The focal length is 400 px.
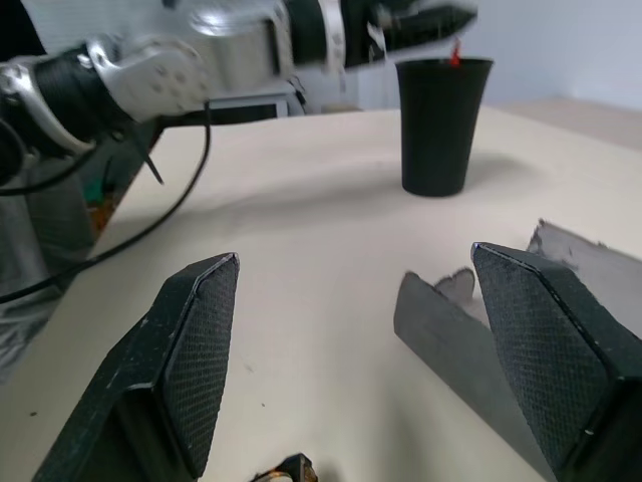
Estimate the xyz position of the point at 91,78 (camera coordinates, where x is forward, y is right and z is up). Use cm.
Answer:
(24.8, -14.4, 10.2)

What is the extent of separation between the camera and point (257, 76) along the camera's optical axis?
27.0 centimetres

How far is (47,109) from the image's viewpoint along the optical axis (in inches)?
9.80

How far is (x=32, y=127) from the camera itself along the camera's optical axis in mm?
252

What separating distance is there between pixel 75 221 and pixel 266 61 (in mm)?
867

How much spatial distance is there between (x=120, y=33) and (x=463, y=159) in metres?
0.283

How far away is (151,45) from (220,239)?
140 mm

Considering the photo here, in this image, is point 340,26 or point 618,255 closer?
point 618,255

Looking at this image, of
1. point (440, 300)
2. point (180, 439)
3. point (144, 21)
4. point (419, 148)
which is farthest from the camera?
point (419, 148)

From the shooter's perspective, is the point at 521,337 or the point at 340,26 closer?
the point at 521,337

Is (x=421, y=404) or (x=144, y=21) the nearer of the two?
(x=421, y=404)

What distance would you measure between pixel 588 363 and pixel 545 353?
0.011 metres

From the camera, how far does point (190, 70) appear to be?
251mm

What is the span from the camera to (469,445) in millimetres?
155

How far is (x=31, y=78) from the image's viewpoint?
0.803ft

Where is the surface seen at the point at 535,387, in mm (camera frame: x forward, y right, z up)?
(75, 41, -28)

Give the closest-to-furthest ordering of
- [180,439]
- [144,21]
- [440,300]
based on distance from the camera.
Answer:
[180,439] < [440,300] < [144,21]

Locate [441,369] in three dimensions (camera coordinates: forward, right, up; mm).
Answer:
(181, 56, -59)

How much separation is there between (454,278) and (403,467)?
0.094m

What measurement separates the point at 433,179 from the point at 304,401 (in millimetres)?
246

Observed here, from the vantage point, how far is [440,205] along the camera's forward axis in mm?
351

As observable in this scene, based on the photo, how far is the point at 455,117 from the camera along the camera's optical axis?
0.327 metres

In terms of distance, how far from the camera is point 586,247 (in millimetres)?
208
